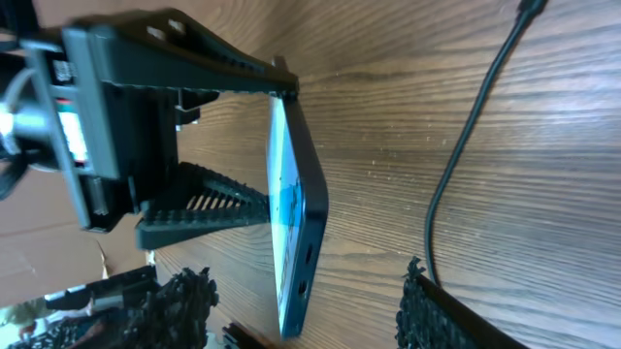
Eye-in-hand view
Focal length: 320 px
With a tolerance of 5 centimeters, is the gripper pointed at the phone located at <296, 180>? Yes
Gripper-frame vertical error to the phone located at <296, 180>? 2.7 centimeters up
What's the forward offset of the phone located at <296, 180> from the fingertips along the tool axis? 1.8 centimeters
